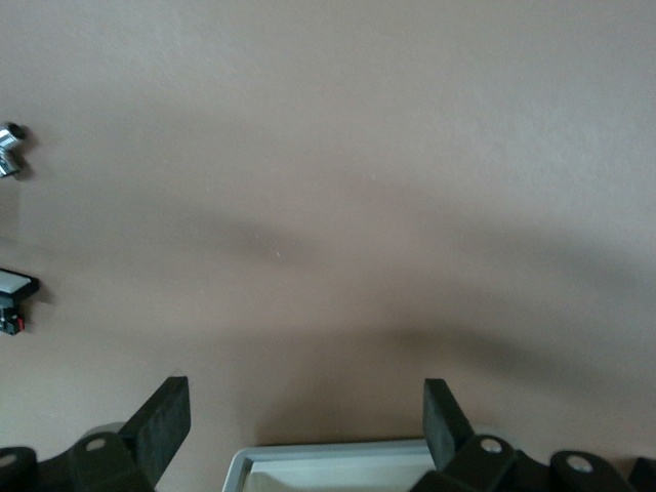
Prompt: Has point (109, 183) got more than 530 mm of space between it and the camera?
Response: Nope

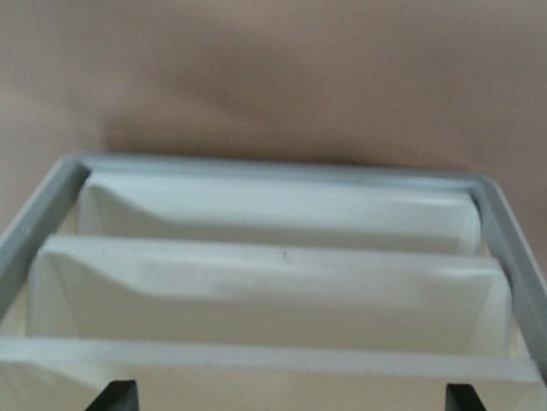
Prompt: Has point (466, 176) got more than 600 mm of space between it and the camera?
Response: Nope

